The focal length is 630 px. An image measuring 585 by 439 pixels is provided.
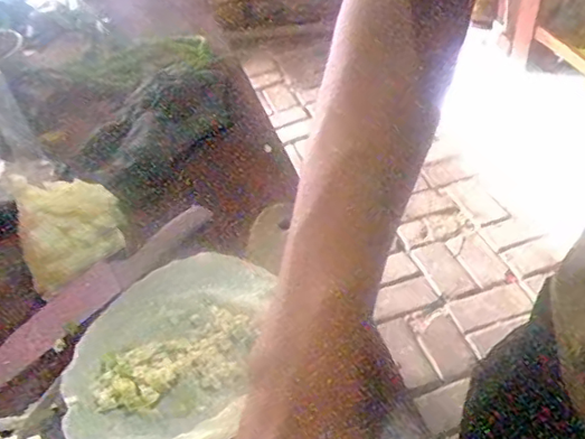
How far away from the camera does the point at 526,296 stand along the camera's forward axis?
1.577 meters

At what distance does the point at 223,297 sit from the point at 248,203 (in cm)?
13.2

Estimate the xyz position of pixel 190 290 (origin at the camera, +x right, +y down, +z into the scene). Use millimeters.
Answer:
(-74, 51, 451)

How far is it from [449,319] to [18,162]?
3.913 feet

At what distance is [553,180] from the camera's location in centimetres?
173.9

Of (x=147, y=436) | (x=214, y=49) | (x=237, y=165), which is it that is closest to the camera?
(x=147, y=436)

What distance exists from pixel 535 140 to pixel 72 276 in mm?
1515

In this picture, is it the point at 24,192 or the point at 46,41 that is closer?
the point at 24,192

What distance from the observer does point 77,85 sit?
0.747m

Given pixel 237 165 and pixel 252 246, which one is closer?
pixel 252 246

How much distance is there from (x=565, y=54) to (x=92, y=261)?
1452 millimetres

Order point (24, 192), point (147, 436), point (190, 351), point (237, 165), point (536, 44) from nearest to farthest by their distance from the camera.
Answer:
point (147, 436) → point (190, 351) → point (24, 192) → point (237, 165) → point (536, 44)

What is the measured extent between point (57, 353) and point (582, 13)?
5.085 feet

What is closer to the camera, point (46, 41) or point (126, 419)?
point (126, 419)

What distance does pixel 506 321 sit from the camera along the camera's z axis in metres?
1.516

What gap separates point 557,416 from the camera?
409 millimetres

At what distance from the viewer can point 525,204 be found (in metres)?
1.743

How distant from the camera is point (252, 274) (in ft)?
1.513

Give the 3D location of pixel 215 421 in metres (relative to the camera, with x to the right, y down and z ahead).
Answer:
(-0.045, 0.117, 0.361)

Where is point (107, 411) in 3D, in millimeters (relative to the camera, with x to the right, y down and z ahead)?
(-115, 120, 388)

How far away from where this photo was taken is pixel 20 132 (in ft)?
2.096

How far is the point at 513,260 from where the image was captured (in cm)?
167.2
